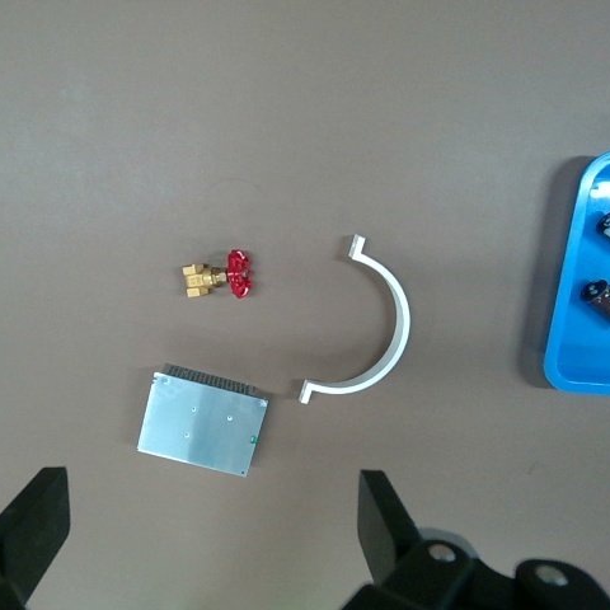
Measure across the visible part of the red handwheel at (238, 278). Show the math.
Actual size ≈ 5.1 cm
Edges: (237, 249), (240, 297)
Size in the image = √((240 - 237)² + (297 - 249)²) = 48 px
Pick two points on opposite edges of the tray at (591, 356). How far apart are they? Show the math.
Actual size ≈ 25.5 cm
Edges: (595, 160), (595, 393)
Size in the image = 393 - 160 = 233 px
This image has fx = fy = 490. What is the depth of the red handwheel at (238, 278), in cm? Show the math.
Distance = focal length · actual size / size in the image = 490 · 5.1 / 48 = 52.1 cm
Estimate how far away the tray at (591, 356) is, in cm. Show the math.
Distance = focal length · actual size / size in the image = 490 · 25.5 / 233 = 53.6 cm
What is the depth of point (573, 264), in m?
0.521
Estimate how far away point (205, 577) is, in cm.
63.6
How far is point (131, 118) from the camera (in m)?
0.527
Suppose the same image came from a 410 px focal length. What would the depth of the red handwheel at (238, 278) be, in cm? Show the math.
Distance = focal length · actual size / size in the image = 410 · 5.1 / 48 = 43.6 cm
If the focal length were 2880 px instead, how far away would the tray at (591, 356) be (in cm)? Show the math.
Distance = focal length · actual size / size in the image = 2880 · 25.5 / 233 = 315.2 cm
